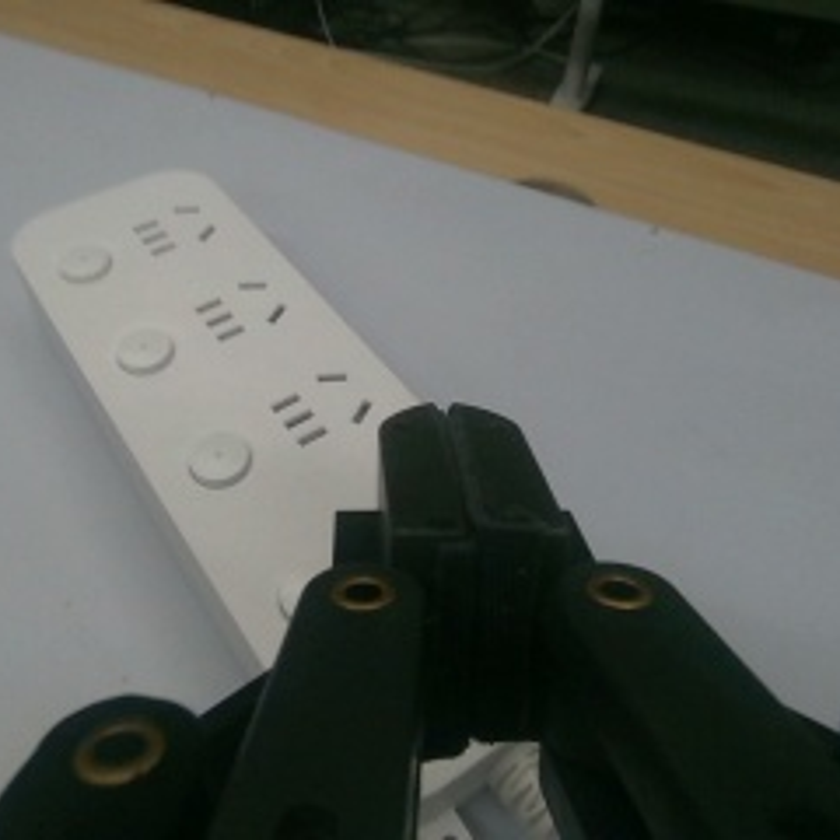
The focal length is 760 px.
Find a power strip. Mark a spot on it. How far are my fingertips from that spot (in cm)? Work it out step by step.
Where the fingertips would meet: pixel (419, 464), depth ~ 11.2 cm
Power strip: pixel (243, 393), depth ~ 19.5 cm
Ahead = object depth - fingertip depth = 19.5 - 11.2 = 8.3 cm
Right of the fingertips ~ -3.9 cm
Down from the fingertips ~ -1.3 cm
Distance = sqrt(ahead**2 + right**2 + down**2) = sqrt(8.3**2 + (-3.9)**2 + (-1.3)**2) = 9.3 cm
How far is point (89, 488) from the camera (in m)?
0.214
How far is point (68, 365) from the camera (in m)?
0.214
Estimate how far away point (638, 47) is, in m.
1.784
